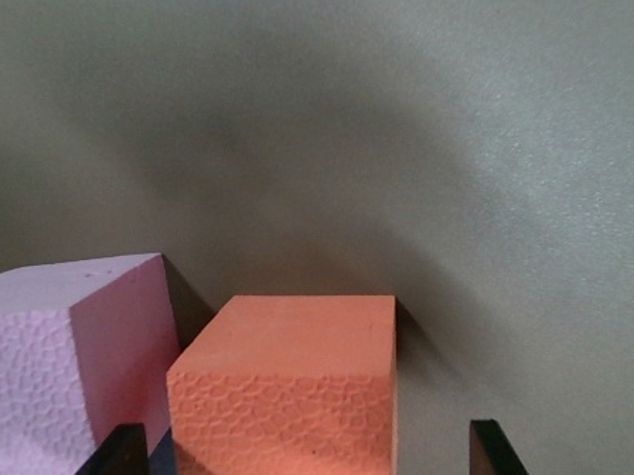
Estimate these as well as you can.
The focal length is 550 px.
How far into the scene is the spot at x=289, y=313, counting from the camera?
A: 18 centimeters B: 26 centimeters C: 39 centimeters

A

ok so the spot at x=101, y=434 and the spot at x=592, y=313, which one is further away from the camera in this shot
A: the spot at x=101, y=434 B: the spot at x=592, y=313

B

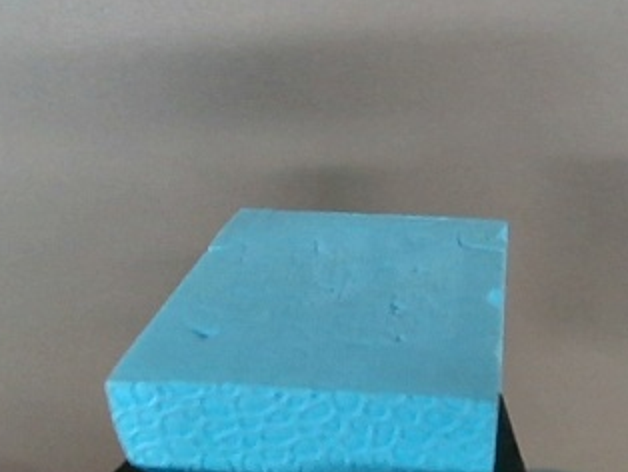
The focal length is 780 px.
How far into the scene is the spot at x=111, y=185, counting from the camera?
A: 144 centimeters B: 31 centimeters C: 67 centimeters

B

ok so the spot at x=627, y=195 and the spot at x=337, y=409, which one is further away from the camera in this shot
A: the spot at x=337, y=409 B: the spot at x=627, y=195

B

